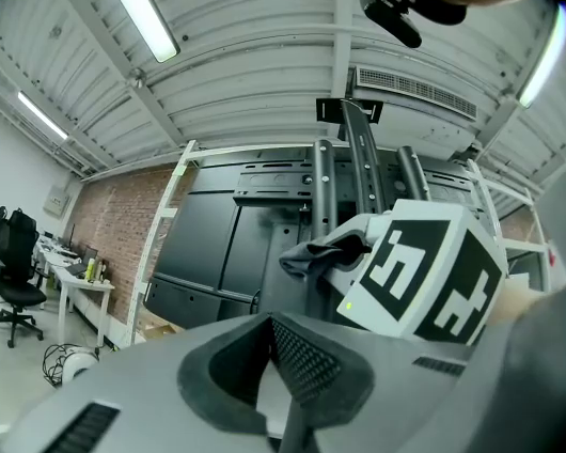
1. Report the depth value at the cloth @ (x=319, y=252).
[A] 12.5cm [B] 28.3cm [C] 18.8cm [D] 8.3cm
C
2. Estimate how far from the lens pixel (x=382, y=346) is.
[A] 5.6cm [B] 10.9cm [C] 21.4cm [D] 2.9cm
A
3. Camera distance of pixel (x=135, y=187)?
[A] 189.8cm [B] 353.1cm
A
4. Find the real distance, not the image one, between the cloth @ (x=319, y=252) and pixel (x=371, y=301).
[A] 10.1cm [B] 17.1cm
A
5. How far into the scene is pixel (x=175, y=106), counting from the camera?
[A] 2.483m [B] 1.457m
B
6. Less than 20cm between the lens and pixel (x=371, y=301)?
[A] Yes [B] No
A
